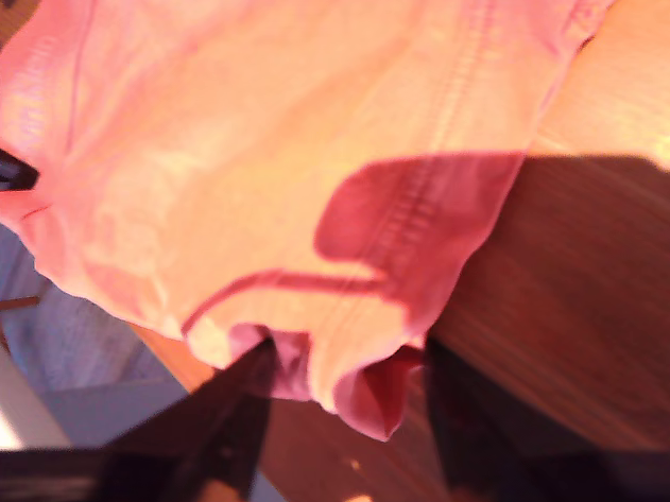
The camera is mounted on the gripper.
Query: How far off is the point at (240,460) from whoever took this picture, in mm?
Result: roughly 102 millimeters
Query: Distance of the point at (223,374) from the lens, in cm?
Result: roughly 10.8 centimeters
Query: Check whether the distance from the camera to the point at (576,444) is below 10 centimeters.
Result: yes
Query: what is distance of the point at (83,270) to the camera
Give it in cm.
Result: roughly 19.8 centimeters
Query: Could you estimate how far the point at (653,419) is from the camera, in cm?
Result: roughly 10.9 centimeters
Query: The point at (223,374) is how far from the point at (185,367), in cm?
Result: roughly 8.3 centimeters
